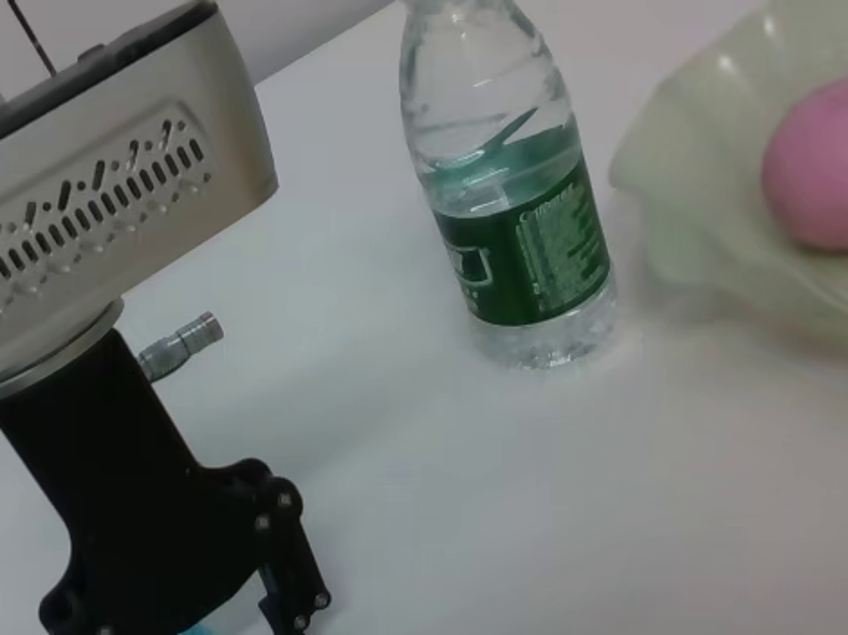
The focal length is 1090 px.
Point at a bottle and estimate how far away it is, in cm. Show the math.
Position in the image: (509, 181)
Endpoints: (427, 196), (583, 157)
Size in the image = sqrt((583 - 427)**2 + (196 - 157)**2) = 161 px
Physical size ~ 5.7 cm
Depth = focal length * physical size / size in the image = 1090 * 5.7 / 161 = 38.6 cm
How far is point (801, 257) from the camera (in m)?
0.431
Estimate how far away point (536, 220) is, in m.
0.402
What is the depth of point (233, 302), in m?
0.592
